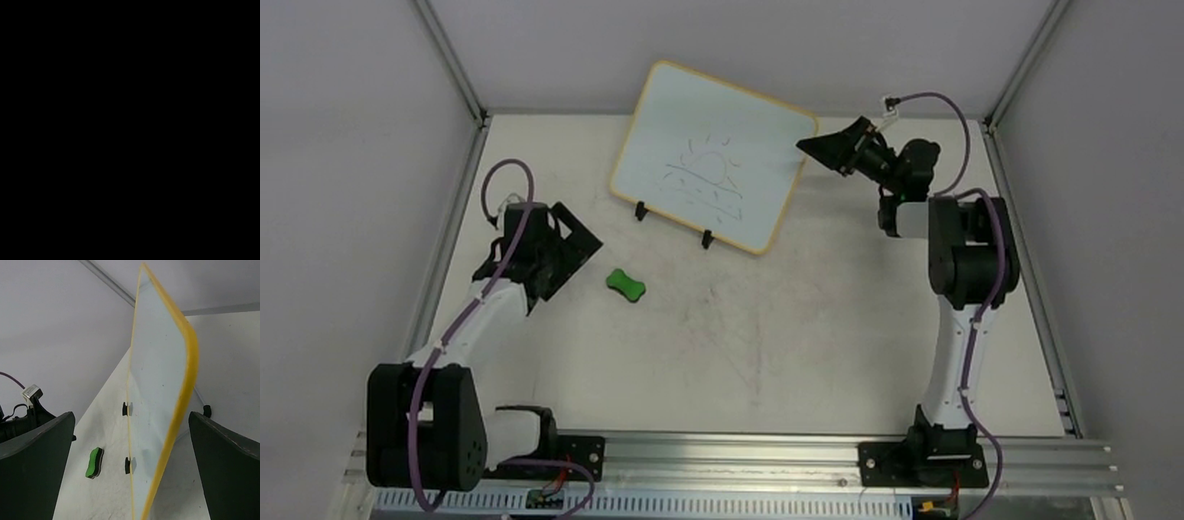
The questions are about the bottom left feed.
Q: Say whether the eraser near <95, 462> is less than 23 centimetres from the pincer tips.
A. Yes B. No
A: B.
